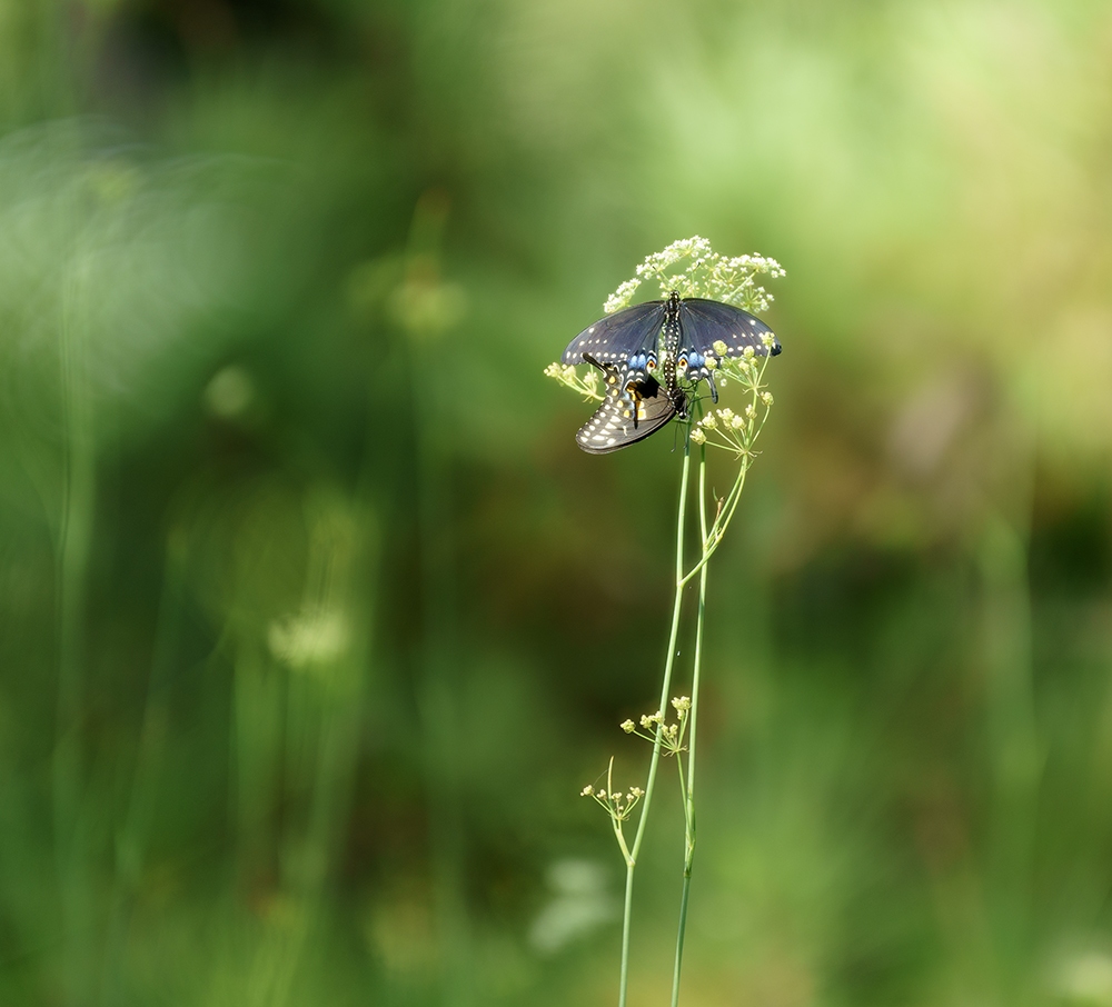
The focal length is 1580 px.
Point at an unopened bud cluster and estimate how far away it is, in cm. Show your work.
Pixel: (750, 415)
Edge pixels: (724, 448), (766, 336)
Apparent size = √((766 − 724)² + (448 − 336)²) = 120 px
Real size ≈ 4.6 cm
Depth = focal length × real size ÷ apparent size = 1580 × 4.6 ÷ 120 = 60.6 cm
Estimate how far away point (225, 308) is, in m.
0.808
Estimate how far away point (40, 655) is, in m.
0.805
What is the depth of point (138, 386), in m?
0.811
